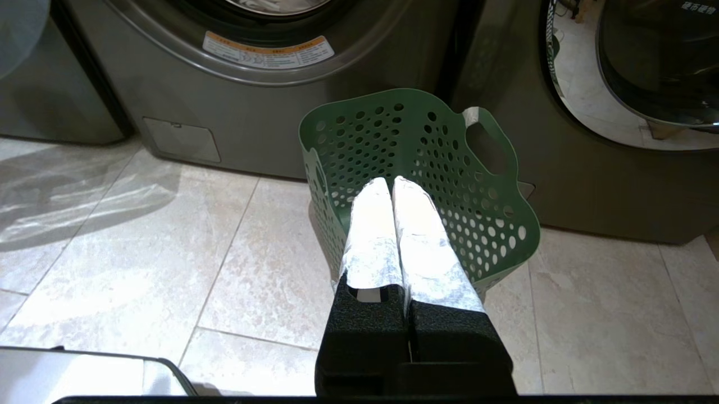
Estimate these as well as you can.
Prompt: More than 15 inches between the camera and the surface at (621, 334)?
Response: Yes.

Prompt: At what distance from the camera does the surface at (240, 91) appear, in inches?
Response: 27.9 inches.

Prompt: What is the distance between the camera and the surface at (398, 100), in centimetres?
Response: 67.7 centimetres.

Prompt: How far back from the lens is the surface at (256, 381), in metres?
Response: 0.651 metres.

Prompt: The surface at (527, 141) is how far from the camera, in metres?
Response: 0.684 metres.

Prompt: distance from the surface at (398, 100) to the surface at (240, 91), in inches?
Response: 12.2 inches.

